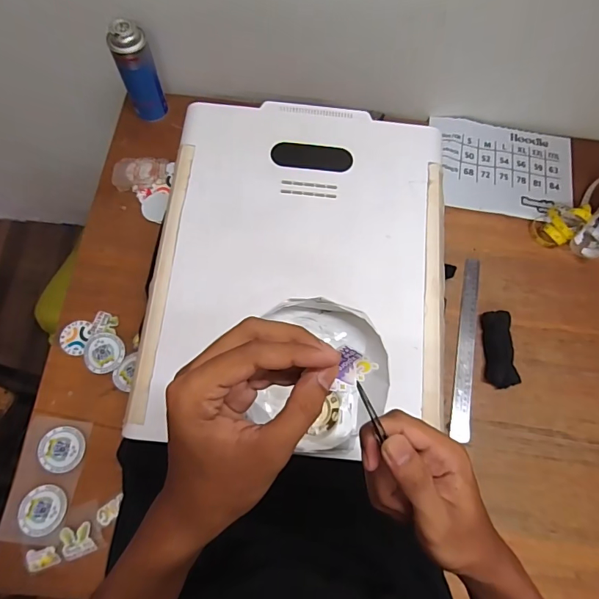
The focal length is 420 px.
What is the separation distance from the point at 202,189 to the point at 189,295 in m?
0.162

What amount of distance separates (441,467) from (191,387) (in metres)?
0.176

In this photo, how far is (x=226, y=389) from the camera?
0.236 meters

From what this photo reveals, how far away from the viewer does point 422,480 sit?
0.262 m

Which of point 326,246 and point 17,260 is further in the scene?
point 17,260

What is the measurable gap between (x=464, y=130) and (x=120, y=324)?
0.779 m

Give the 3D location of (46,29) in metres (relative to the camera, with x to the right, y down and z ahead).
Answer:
(-0.897, -0.957, 1.496)

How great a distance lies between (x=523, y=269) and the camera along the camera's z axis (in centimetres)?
77.9

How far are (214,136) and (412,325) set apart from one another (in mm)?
409

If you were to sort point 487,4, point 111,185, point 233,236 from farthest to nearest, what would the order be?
point 487,4, point 111,185, point 233,236

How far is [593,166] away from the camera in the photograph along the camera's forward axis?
913 mm

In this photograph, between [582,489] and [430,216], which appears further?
[582,489]

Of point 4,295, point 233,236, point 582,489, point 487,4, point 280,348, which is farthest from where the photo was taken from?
point 4,295

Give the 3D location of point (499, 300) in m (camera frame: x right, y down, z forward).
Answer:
(0.367, 0.002, 0.774)

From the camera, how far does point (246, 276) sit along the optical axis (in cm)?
58.4

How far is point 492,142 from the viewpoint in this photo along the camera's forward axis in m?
0.875

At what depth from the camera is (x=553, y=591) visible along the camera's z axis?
63.7 centimetres

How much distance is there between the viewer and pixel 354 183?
62.9 cm

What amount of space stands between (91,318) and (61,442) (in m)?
0.202

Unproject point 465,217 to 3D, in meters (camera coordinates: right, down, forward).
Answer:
(0.318, -0.157, 0.807)

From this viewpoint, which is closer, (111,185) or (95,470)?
(95,470)

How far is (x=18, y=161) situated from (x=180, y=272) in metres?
1.432

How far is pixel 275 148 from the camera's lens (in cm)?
64.3
